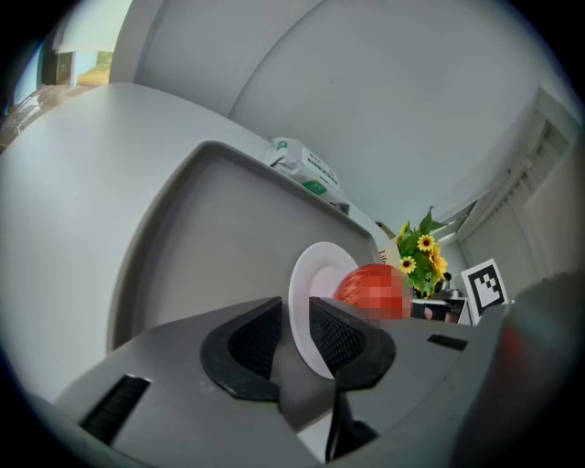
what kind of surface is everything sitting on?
there's a grey tray on a smooth white tabletop.
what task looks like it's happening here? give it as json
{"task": "picking up or placing a round red object at a white plate"}
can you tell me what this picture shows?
a gripper with dark fingertips is reaching over a grey tray with a white plate and a round red object, with a white packet and yellow flowers nearby.
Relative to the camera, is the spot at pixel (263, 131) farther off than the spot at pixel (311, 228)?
yes
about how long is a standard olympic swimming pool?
an olympic swimming pool is 50 metres long.
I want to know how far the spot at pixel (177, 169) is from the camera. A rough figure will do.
about 84 mm
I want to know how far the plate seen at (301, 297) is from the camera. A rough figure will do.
about 123 mm
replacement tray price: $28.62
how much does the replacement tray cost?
it's $28.62
